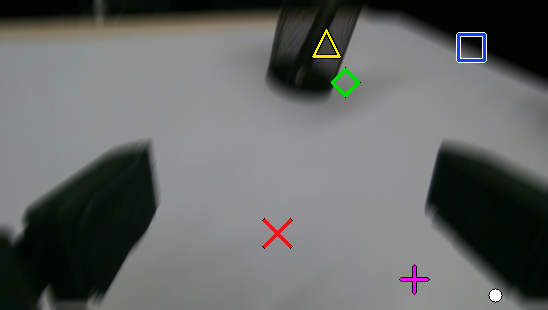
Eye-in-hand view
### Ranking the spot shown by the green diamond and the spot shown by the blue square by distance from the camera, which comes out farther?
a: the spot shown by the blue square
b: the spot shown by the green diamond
a

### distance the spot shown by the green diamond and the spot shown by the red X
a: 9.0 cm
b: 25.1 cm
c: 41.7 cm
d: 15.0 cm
b

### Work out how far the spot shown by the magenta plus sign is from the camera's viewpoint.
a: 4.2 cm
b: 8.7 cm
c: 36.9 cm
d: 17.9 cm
d

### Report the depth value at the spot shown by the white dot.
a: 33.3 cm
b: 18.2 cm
b

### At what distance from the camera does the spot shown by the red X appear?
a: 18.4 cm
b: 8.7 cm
a

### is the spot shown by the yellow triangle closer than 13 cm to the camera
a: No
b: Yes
a

